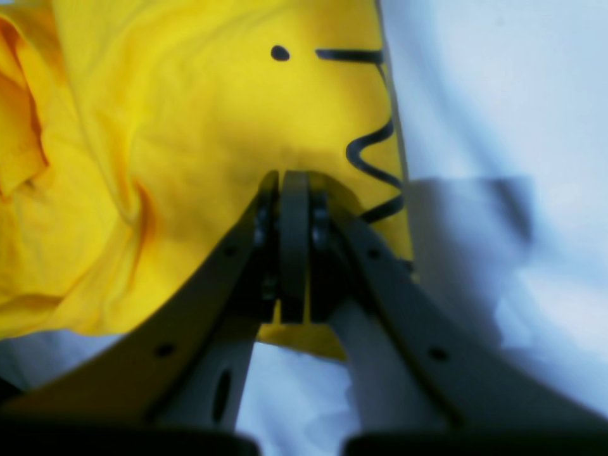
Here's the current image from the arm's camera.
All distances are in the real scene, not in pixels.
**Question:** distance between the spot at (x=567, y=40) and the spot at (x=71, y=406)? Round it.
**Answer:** 14 cm

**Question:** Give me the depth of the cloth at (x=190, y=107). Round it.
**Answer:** 13 cm

